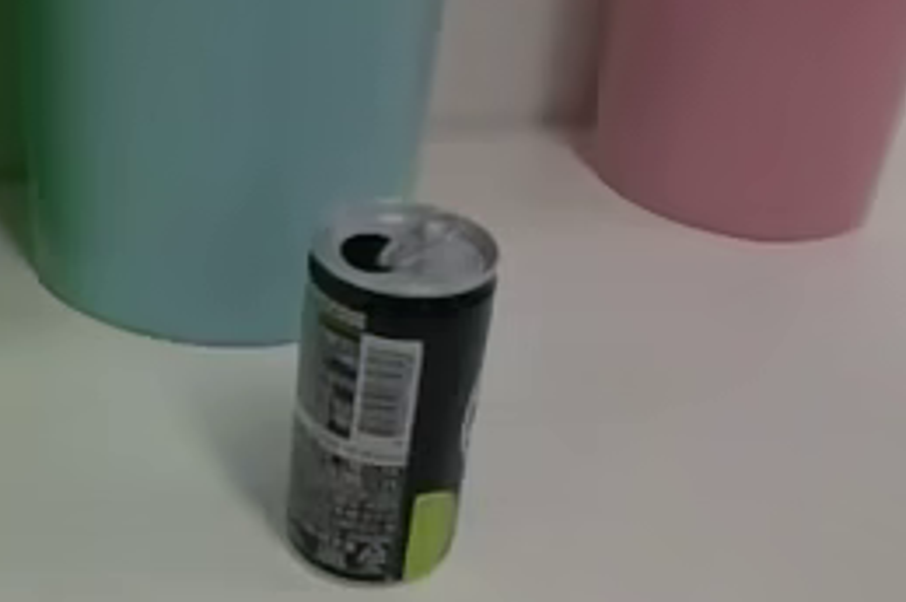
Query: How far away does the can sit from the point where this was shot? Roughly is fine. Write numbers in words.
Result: Thirty-six centimetres.
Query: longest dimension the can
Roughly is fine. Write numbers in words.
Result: Eleven centimetres.
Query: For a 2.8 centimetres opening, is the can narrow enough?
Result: No.
